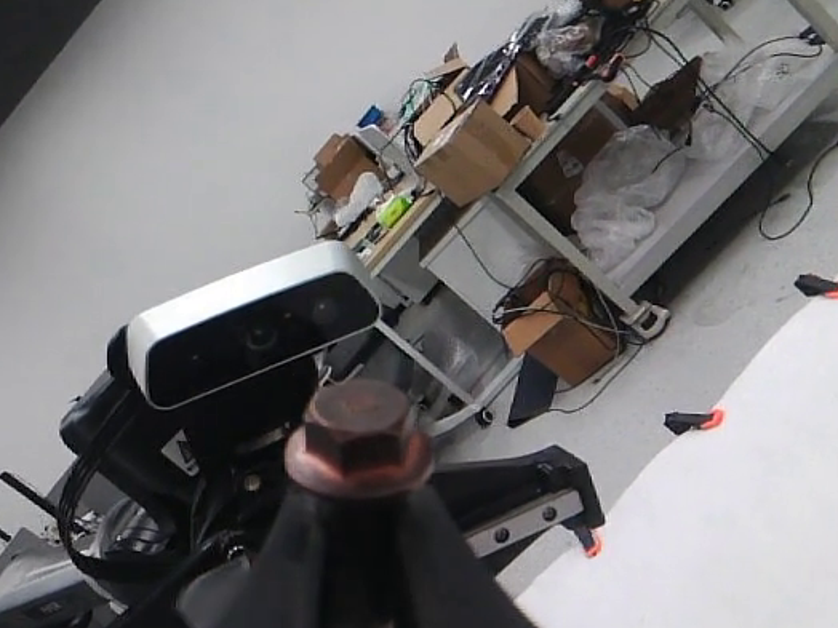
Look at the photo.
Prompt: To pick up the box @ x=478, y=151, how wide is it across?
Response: 310 millimetres wide.

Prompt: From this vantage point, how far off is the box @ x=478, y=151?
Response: Roughly 2372 millimetres.

